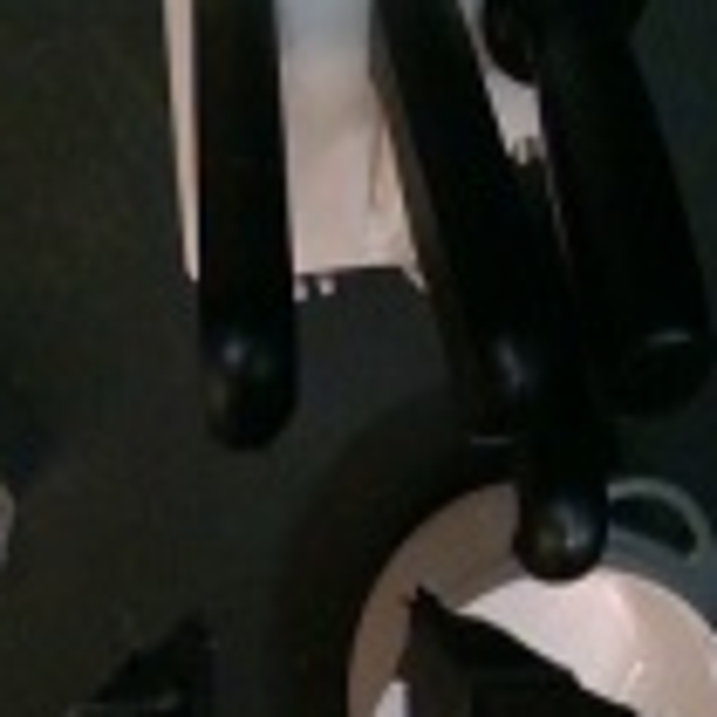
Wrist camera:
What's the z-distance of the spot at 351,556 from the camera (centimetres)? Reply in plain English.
Along the camera's viewing axis, the spot at 351,556 is 34.5 centimetres out.

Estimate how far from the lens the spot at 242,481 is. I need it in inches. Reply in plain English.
The spot at 242,481 has a depth from the camera of 13.1 inches.

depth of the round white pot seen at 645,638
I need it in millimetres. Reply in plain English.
The depth of the round white pot seen at 645,638 is 350 millimetres.

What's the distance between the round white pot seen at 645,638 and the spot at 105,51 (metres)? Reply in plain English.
The estimated distance from the spot at 105,51 to the round white pot seen at 645,638 is 0.214 metres.

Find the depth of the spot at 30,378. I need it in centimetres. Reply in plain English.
The estimated depth of the spot at 30,378 from the camera is 31.4 centimetres.

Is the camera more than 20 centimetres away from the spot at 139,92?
Yes.

